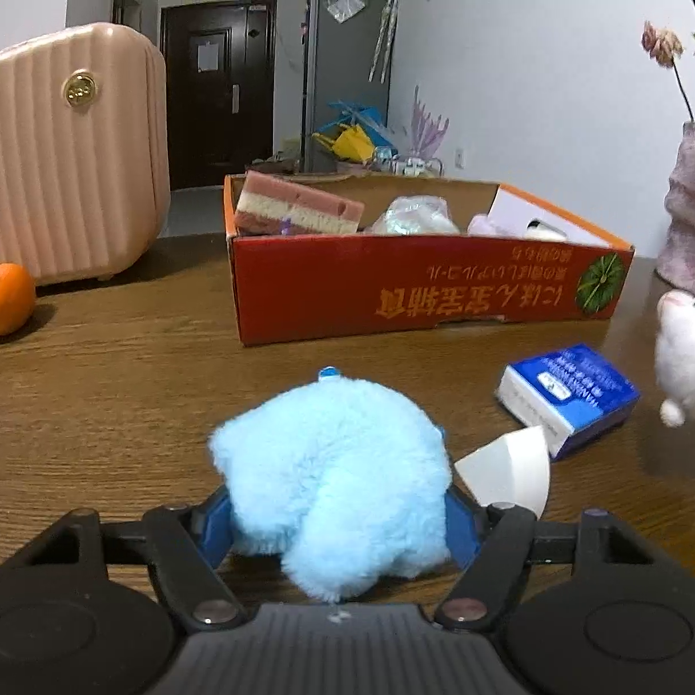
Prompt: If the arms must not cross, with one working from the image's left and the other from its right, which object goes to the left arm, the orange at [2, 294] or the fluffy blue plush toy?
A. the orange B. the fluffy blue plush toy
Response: A. the orange

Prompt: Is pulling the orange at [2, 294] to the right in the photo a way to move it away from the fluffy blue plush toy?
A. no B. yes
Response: A. no

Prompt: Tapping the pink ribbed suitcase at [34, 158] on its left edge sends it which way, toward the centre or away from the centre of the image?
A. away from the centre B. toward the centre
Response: B. toward the centre

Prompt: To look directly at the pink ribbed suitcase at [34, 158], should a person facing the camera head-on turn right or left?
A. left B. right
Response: B. right

